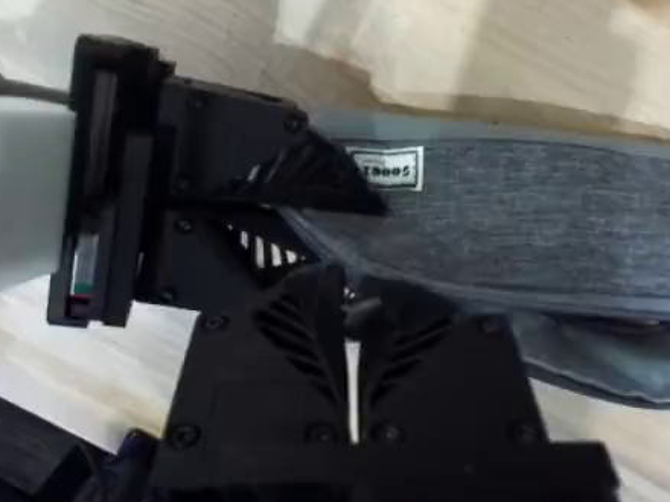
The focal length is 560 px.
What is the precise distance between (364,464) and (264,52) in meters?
0.24

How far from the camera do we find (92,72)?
0.576 ft

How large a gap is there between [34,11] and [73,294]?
0.19 m

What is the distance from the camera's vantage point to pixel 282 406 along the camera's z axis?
0.391ft

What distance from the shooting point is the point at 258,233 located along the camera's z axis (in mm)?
223

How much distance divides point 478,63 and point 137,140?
0.17 metres

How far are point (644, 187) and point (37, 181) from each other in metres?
0.23

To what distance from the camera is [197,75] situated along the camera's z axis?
0.30 meters

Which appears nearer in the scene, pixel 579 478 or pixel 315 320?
pixel 579 478

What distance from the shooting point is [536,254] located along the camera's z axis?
0.741ft

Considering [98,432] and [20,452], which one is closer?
[98,432]

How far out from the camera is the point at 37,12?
0.993 ft

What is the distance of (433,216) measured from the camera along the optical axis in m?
0.24

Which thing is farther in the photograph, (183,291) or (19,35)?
(19,35)

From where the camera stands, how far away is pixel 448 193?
0.24 meters

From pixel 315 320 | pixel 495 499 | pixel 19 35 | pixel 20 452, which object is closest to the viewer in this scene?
pixel 495 499

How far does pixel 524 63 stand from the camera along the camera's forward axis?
0.27 meters

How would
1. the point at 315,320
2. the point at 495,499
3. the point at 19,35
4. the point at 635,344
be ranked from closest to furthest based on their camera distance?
1. the point at 495,499
2. the point at 315,320
3. the point at 635,344
4. the point at 19,35

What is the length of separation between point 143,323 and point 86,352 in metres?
0.06

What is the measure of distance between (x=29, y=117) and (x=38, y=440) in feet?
6.79

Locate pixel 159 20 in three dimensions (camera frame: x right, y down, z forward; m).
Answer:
(-0.092, -0.121, 0.292)

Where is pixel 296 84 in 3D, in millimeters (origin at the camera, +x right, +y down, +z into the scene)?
(-20, -88, 294)

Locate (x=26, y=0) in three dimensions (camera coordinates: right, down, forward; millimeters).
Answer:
(-166, -135, 301)
